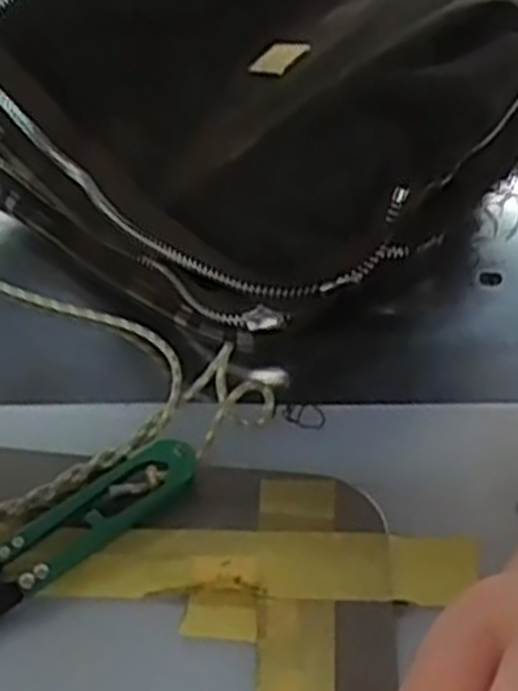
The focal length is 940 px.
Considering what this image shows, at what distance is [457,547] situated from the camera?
29.1 cm

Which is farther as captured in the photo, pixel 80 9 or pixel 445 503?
pixel 80 9

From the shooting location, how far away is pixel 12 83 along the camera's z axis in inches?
16.48

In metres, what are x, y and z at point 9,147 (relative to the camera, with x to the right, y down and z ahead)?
(-0.108, -0.085, 0.416)

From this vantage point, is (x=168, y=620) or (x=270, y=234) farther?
(x=270, y=234)

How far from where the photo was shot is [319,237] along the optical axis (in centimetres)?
32.3

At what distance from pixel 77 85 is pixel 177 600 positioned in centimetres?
24.2

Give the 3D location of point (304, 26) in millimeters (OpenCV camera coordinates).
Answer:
(19, -136, 414)

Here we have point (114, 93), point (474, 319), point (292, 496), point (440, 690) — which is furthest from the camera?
point (114, 93)

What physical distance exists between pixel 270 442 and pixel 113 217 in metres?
0.110

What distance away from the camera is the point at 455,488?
0.307 m

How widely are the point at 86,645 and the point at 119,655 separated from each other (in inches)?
0.41

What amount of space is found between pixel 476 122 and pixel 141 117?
159 millimetres

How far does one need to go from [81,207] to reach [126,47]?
9.0 centimetres

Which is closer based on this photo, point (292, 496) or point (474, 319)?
point (292, 496)

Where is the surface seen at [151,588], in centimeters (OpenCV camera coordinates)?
(-3.3, 7.5, 28.5)

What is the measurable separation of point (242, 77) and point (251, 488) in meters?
0.192

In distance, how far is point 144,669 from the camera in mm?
266

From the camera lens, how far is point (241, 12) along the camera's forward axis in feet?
1.419

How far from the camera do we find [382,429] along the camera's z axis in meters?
0.328

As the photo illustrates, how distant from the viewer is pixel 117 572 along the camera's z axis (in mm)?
289

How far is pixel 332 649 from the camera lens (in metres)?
0.266

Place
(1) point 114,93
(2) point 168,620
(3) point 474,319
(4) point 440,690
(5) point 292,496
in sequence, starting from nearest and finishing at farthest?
1. (4) point 440,690
2. (2) point 168,620
3. (5) point 292,496
4. (3) point 474,319
5. (1) point 114,93
